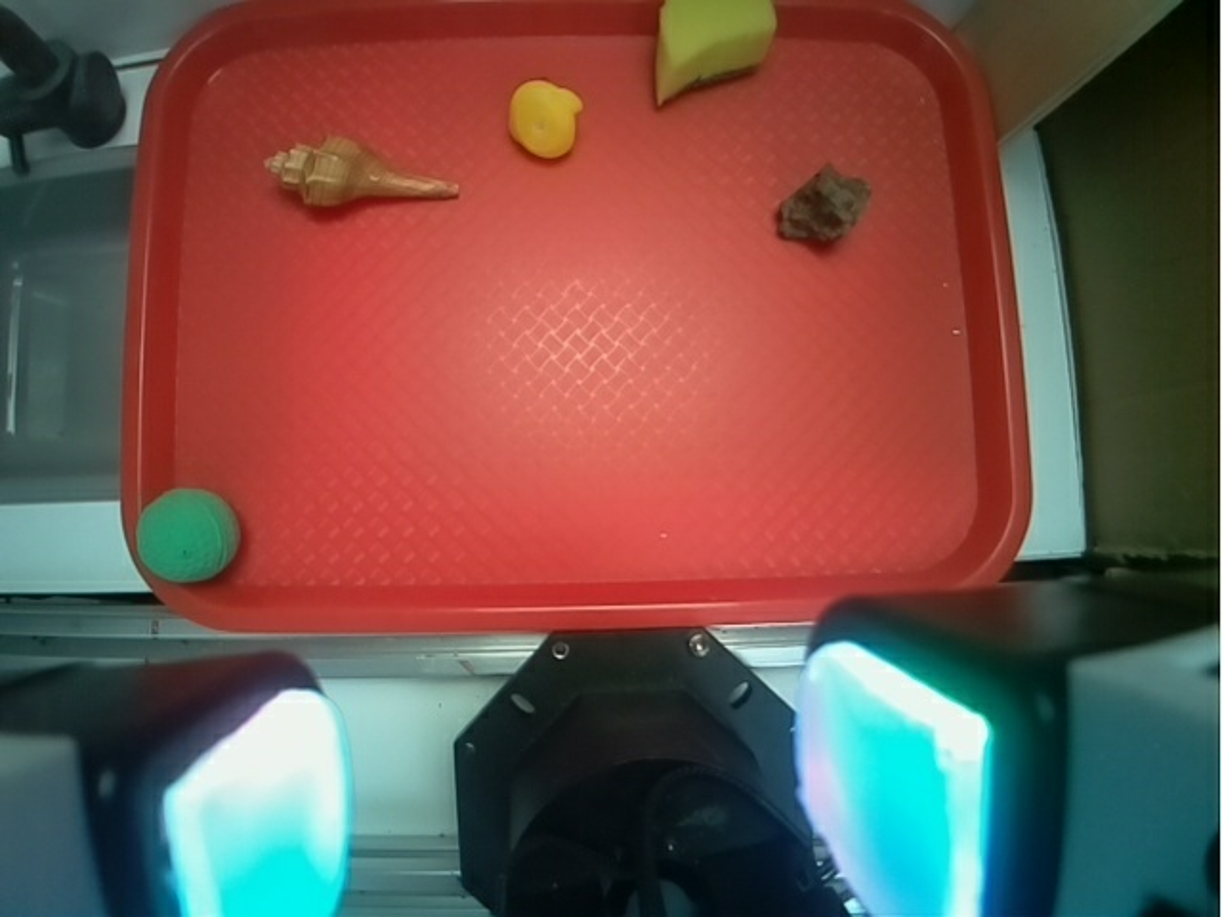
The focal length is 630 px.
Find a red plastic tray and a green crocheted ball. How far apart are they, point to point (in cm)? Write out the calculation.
Red plastic tray: at (571, 480), depth ≈ 29.2 cm
Green crocheted ball: at (188, 533), depth ≈ 26.5 cm
Difference in the image plane ≈ 16.7 cm
Depth difference = 29.2 - 26.5 = 2.7 cm
Distance = √(difference in the image plane² + depth difference²) = √(16.7² + 2.7²) = 16.9 cm
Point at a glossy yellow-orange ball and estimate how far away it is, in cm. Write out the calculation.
Location: (548, 119)
Edge pixels: (536, 155), (550, 82)
Size in the image = √((550 - 536)² + (155 - 82)²) = 74 px
True size ≈ 3.2 cm
Distance from the camera = focal length · true size / size in the image = 630 · 3.2 / 74 = 27.2 cm
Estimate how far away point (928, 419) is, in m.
0.298
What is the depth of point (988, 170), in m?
0.288
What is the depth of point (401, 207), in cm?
29.7
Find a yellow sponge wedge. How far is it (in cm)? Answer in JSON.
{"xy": [711, 48], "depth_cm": 27.9}
